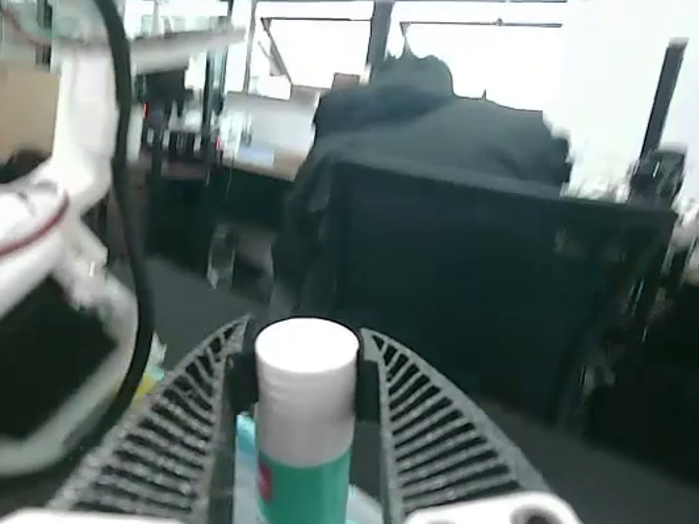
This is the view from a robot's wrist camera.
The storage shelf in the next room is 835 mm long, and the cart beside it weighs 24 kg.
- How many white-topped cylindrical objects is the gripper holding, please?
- The gripper is holding one white-topped cylindrical object.
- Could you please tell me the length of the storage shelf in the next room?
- The storage shelf in the next room is 835 mm long.
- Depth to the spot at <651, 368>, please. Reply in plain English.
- I'd estimate 1.461 m.
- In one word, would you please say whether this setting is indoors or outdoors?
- Indoors
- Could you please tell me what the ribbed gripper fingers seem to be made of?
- They seem to be made of a flexible, rubber-like plastic.
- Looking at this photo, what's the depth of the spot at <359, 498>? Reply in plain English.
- Somewhere near 0.357 m.
